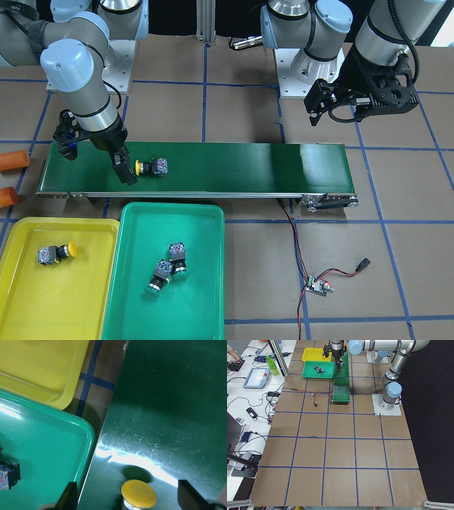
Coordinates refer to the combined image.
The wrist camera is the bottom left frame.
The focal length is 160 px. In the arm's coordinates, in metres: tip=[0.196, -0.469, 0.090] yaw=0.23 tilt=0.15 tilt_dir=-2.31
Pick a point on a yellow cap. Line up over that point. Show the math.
Yellow cap: pixel (139, 493)
Where the gripper would land: (127, 470)
Error right in the image ~ 0.013 m
Error up in the image ~ -0.018 m
Image right, in the arm's axes = (cos(yaw), sin(yaw)) = (cos(0.23), sin(0.23)) = (0.974, 0.228)
Image up, in the arm's axes = (-sin(yaw), cos(yaw)) = (-0.228, 0.974)
Move = error right * image right + error up * image up = 0.013 * (0.974, 0.228) + (-0.018) * (-0.228, 0.974) = (0.017, -0.015) m
Goal = tip + move = (0.196, -0.469) + (0.017, -0.015) = (0.213, -0.484) m
Distance to move = sqrt(0.017**2 + (-0.015)**2) = 0.023 m
Lined up to begin with (within 0.02 m)? 0.023 >= 0.02, so no
